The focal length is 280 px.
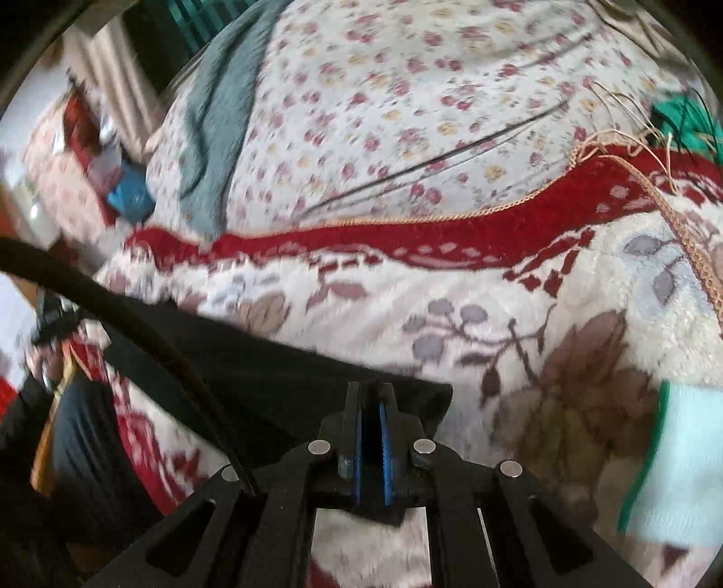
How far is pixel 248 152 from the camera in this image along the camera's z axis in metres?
0.501

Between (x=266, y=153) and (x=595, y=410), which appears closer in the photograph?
(x=595, y=410)

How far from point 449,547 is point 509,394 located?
0.168m

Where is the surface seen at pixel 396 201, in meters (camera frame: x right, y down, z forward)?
(0.051, -0.185, 0.402)

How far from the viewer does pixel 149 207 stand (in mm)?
902

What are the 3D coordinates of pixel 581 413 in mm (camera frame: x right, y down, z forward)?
(137, 58, 129)

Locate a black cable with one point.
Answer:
(136, 325)

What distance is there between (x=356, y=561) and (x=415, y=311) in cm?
21.4

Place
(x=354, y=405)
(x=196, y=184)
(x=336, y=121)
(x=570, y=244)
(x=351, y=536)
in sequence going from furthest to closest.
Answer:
(x=196, y=184) → (x=336, y=121) → (x=570, y=244) → (x=351, y=536) → (x=354, y=405)

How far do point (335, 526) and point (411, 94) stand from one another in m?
0.543

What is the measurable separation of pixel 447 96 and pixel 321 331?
39.2cm

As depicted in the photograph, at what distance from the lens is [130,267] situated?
620 millimetres

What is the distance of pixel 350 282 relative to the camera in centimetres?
31.5

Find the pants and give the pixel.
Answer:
(271,380)

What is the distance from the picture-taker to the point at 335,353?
0.247m

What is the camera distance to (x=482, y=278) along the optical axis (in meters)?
0.273

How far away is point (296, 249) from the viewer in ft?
1.380

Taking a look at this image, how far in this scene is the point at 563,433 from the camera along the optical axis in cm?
13.5

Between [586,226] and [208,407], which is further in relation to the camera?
[586,226]
